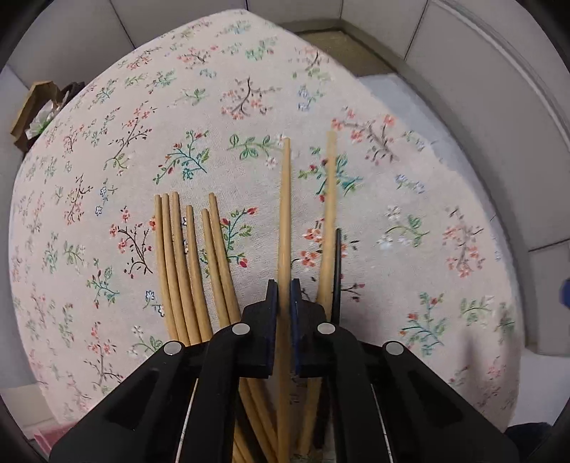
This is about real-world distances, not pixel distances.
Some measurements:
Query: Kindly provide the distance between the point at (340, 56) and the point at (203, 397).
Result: about 915 mm
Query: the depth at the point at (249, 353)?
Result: about 68 mm
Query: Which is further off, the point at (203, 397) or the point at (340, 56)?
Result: the point at (340, 56)
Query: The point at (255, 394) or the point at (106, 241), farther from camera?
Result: the point at (106, 241)
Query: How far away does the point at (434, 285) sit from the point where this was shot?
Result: about 124 mm
